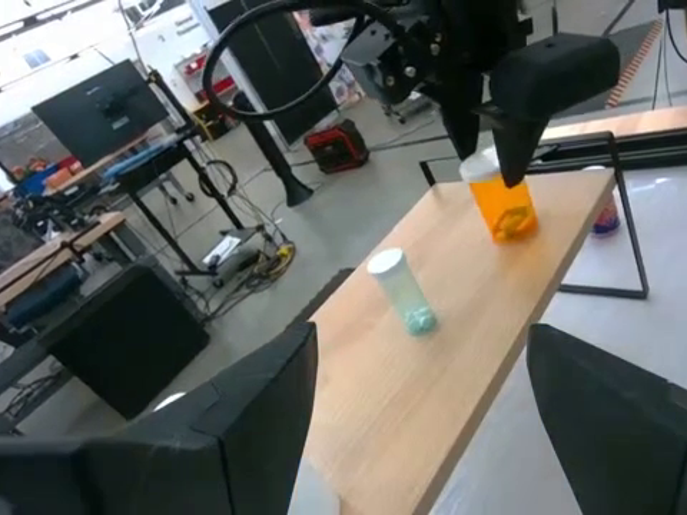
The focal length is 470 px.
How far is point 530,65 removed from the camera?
0.226 meters

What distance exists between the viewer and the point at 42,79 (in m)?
4.145

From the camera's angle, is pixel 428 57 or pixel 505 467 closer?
pixel 428 57

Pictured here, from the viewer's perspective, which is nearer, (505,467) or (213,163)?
(505,467)

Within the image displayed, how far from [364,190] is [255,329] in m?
1.346

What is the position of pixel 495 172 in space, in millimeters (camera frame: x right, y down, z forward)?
(114, -63, 338)

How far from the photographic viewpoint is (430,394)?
27.8cm

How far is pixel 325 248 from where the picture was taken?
292.7 cm

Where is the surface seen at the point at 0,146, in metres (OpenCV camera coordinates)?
(-2.844, -0.923, 4.085)

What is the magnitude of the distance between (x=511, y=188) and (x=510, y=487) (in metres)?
0.234

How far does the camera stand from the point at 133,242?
9.695ft

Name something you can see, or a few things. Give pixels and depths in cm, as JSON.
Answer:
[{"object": "orange bottle", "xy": [507, 208], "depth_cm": 35.0}]

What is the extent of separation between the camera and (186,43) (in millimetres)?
4821

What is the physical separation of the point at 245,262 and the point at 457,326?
3097 mm

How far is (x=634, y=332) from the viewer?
15.90 inches

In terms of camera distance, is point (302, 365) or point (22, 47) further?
point (22, 47)

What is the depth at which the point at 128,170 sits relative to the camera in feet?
9.846

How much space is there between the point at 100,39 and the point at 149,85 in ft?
5.757
